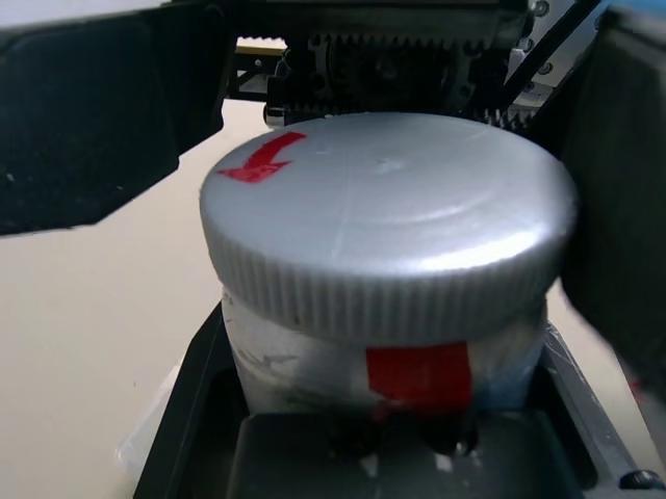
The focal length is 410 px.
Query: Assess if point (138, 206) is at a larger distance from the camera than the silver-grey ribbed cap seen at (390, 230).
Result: Yes
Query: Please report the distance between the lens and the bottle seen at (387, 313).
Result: The distance from the camera to the bottle seen at (387, 313) is 2.1 in.
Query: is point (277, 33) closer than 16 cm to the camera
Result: Yes
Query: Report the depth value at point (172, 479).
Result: Seen from the camera, point (172, 479) lies at a depth of 2.6 in.
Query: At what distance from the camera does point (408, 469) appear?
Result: The estimated depth of point (408, 469) from the camera is 2.1 in.
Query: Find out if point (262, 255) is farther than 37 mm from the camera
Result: Yes
